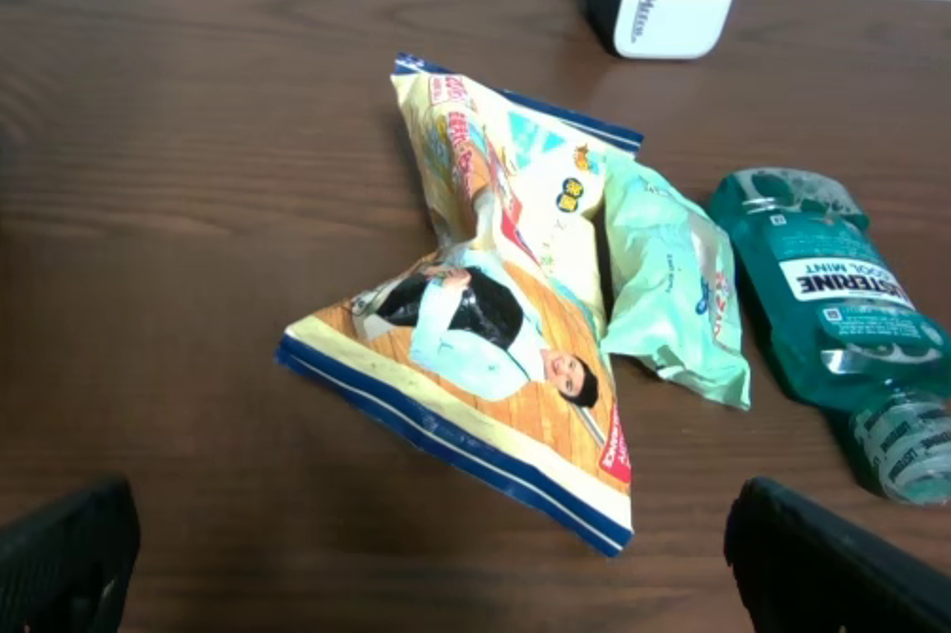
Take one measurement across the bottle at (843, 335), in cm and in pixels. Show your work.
True size ≈ 6.7 cm
Endpoints: (781, 378), (907, 293)
Size in pixels = √((907 − 781)² + (378 − 293)²) = 152 px
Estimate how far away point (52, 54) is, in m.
0.388
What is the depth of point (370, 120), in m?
0.376
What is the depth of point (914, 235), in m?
0.359
